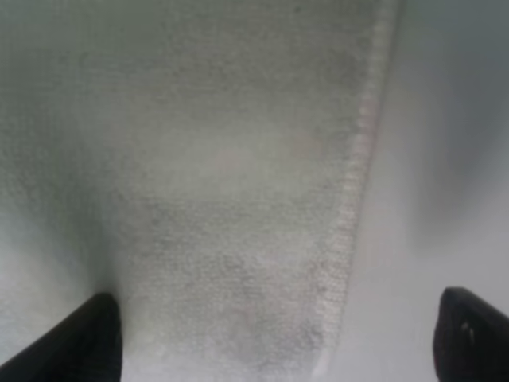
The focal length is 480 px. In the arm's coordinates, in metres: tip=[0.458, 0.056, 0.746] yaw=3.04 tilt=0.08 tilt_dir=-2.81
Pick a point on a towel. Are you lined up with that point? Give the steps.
Towel: pixel (186, 141)
Going straight down, the gripper lands at: (267, 286)
Error right in the picture ≈ -0.019 m
Error up in the picture ≈ 0.042 m
Picture right, in the arm's axes = (cos(yaw), sin(yaw)) = (cos(3.04), sin(3.04)) = (-0.995, 0.101)
Picture up, in the arm's axes = (-sin(yaw), cos(yaw)) = (-0.101, -0.995)
Move = error right * picture right + error up * picture up = -0.019 * (-0.995, 0.101) + 0.042 * (-0.101, -0.995) = (0.015, -0.044) m
Goal = tip + move = (0.458, 0.056) + (0.015, -0.044) = (0.473, 0.012) m
Length of the move = sqrt(0.015^2 + (-0.044)^2) = 0.046 m
Lined up (within 0.02 m)? 0.046 >= 0.02, so no
